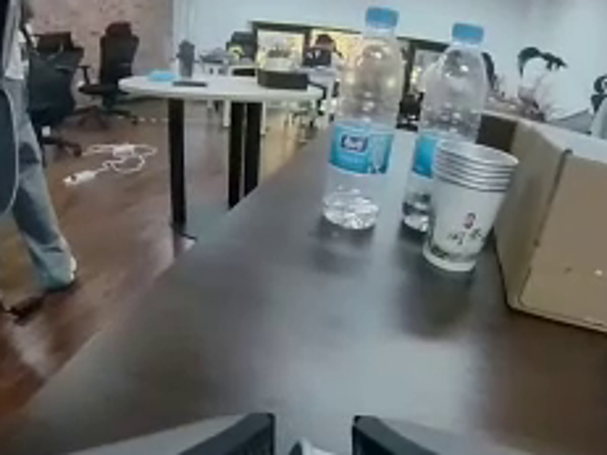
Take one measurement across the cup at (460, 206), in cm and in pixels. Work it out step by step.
Physical size ~ 5.6 cm
Edges: (432, 197), (494, 218)
Size in the image = sqrt((494 - 432)**2 + (218 - 197)**2) = 65 px
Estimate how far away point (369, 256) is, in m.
0.35
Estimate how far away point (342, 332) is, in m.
0.25
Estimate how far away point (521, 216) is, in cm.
32.1
